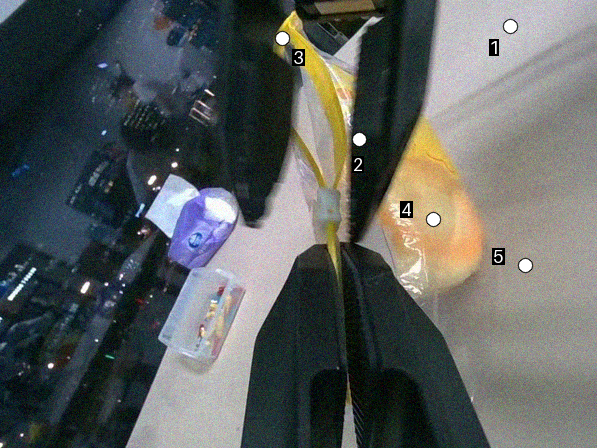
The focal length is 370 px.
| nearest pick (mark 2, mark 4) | mark 2 |
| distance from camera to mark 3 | 4.5 inches |
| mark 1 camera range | 10.5 inches |
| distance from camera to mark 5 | 6.7 inches |
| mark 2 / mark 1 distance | 10.1 inches |
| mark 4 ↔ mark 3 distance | 3.9 inches |
